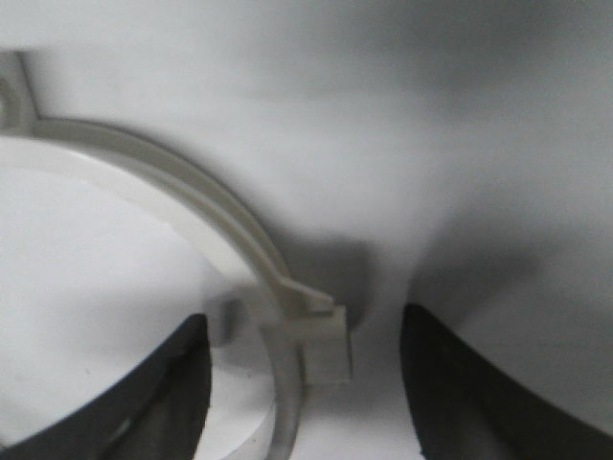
### What's the range from the camera to the spot at pixel (198,221)?
Around 9.7 cm.

### I'm checking: the spot at pixel (525,370) further than 9 cm from the camera?
Yes.

### Which of these is closer to the viewer: the spot at pixel (590,232) or the spot at pixel (177,415)?
The spot at pixel (177,415).

### Depth to the spot at pixel (116,43), please.
Around 10.1 cm.

### Need depth of the spot at pixel (383,74) from the camera.
Around 10.1 cm.

